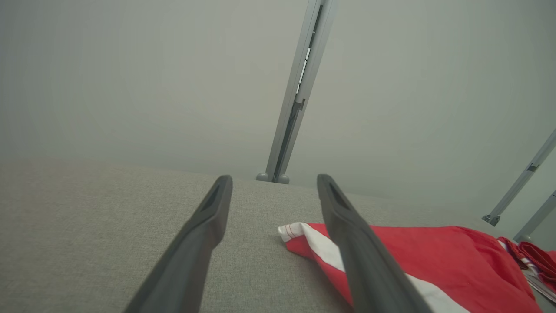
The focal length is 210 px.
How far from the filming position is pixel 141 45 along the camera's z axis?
0.504m

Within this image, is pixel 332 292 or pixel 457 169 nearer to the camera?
pixel 332 292

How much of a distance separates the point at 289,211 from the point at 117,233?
0.721ft

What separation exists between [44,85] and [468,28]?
115.3 cm

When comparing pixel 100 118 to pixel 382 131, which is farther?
pixel 382 131

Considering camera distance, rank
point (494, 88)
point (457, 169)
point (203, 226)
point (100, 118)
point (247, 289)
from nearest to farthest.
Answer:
point (203, 226), point (247, 289), point (100, 118), point (494, 88), point (457, 169)

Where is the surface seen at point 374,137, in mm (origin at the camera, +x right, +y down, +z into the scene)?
(314, -90, 703)

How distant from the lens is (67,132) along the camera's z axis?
0.567 m

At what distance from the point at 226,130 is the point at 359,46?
17.17 inches

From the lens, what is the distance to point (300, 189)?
42.3 cm

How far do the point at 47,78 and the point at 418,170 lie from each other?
1.152 meters

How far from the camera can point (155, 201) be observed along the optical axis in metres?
0.285

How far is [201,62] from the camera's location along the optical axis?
539mm

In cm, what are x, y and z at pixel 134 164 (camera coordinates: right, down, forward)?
(-43.4, -0.1, 63.1)

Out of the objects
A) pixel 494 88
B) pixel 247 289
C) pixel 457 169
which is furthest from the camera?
pixel 457 169

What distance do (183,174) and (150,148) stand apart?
0.322 metres

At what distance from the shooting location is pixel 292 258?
0.247 metres

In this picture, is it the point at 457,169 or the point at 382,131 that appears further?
the point at 457,169

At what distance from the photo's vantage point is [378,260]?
0.200ft

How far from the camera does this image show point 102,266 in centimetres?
18.7

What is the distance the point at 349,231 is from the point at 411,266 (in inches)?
7.68

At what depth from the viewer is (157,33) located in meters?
0.497

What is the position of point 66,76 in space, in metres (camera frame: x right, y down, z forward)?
(-0.532, -0.221, 0.507)
